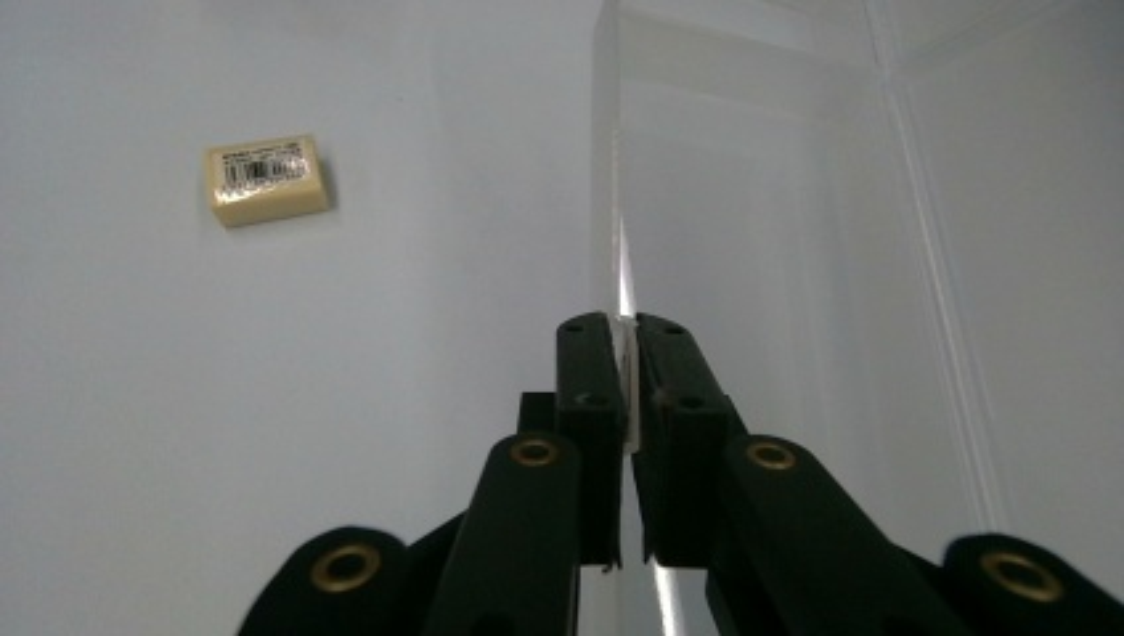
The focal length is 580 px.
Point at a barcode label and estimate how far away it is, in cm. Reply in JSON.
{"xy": [255, 168], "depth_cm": 17.7}
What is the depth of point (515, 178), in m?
0.205
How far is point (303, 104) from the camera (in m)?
0.206
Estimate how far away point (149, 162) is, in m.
0.187
